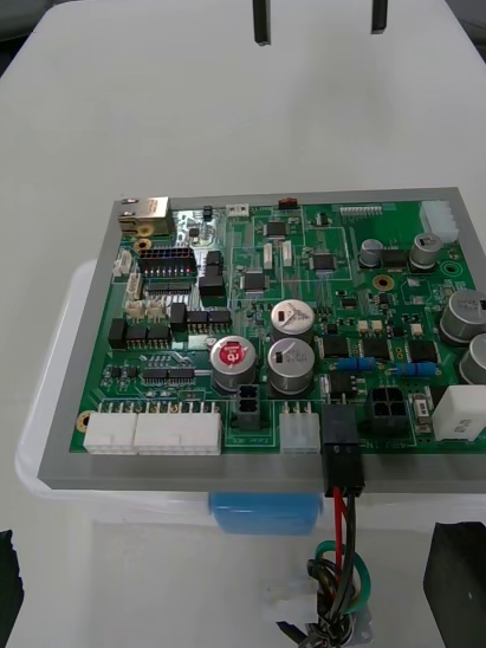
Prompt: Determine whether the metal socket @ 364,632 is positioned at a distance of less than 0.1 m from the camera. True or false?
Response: false

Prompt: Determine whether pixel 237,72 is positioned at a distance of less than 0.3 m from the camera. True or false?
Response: false

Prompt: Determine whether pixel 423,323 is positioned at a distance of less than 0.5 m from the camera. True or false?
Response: true

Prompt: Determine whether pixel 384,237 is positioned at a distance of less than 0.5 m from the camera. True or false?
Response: true

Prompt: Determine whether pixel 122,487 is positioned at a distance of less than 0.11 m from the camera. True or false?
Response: false

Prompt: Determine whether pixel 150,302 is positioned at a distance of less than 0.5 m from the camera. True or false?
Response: true

